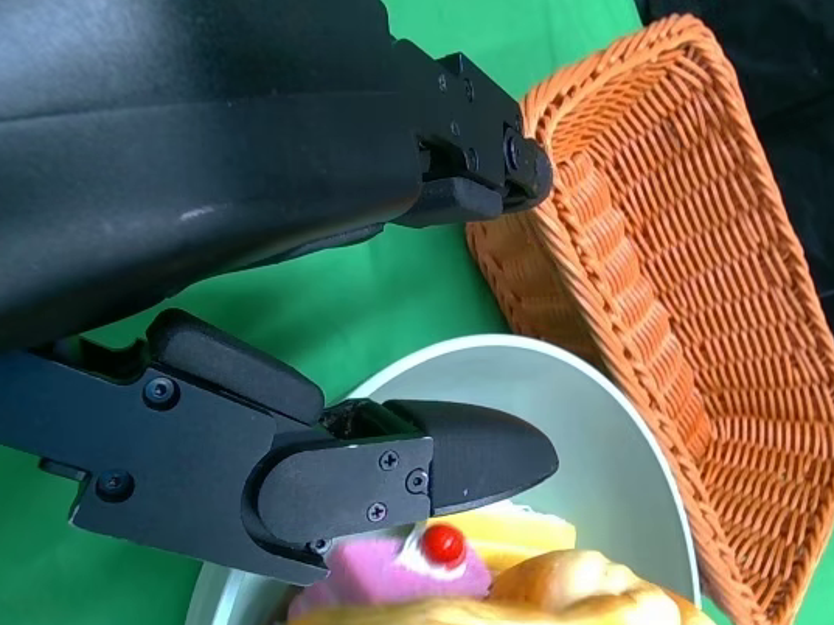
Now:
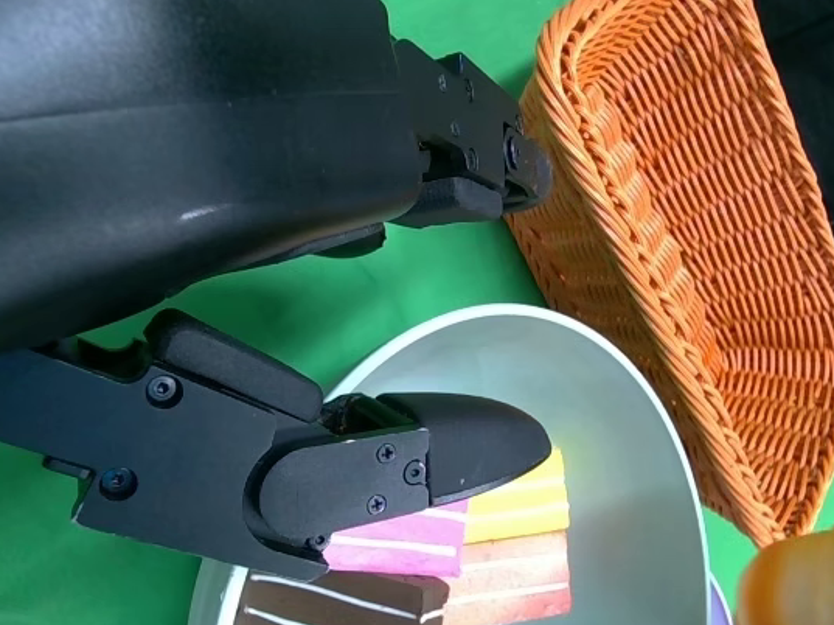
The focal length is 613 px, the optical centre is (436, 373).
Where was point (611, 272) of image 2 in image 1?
[586, 340]
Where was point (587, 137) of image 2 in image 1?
[561, 207]
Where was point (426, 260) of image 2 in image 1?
[403, 320]
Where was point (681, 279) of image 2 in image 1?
[668, 345]
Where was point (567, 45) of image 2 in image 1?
[543, 119]
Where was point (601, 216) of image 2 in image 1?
[574, 285]
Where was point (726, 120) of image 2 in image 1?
[713, 192]
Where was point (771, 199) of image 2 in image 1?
[758, 270]
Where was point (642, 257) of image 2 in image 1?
[616, 327]
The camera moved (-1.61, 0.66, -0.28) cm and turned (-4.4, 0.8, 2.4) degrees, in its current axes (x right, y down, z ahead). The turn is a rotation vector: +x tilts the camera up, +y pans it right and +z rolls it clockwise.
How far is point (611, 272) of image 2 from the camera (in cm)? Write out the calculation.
Same point in image 1: (586, 340)
Lens distortion: small
With the camera's turn undone = (586, 340) rotated by (4.4, -0.8, -2.4) degrees = (576, 287)
Shift in x = 576 - 611 = -35 px
Pixels from centre = 576 - 436 = 140 px
Depth = (focal length · move right - pixels from centre · move ahead) / shift = (613 · (-1.61) - 140 · (-0.28)) / (-35) = (-986.93 - (-39.2)) / (-35) = -947.73 / (-35) = 27.1 cm
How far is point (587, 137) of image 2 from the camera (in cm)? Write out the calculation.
Same point in image 1: (561, 207)
Lens distortion: small
With the camera's turn undone = (561, 207) rotated by (4.4, -0.8, -2.4) degrees = (547, 151)
Shift in x = 547 - 587 = -40 px
Pixels from centre = 547 - 436 = 111 px
Depth = (focal length · move right - pixels from centre · move ahead) / shift = (613 · (-1.61) - 111 · (-0.28)) / (-40) = (-986.93 - (-31.08)) / (-40) = -955.85 / (-40) = 23.9 cm
